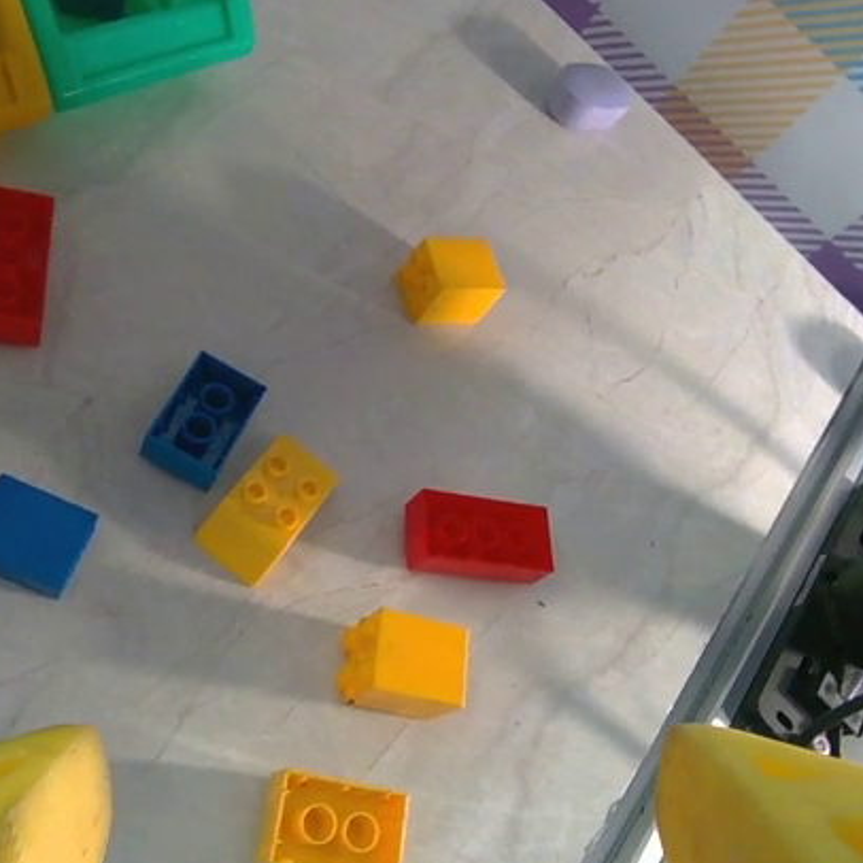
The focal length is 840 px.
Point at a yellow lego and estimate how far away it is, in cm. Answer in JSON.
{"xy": [330, 825], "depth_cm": 29.0}
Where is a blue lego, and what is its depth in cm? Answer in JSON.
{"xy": [192, 436], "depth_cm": 33.2}
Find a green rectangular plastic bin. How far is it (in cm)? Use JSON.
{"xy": [188, 5], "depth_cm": 40.1}
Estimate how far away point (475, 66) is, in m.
0.548
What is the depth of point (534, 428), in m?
0.433
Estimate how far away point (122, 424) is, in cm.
34.5
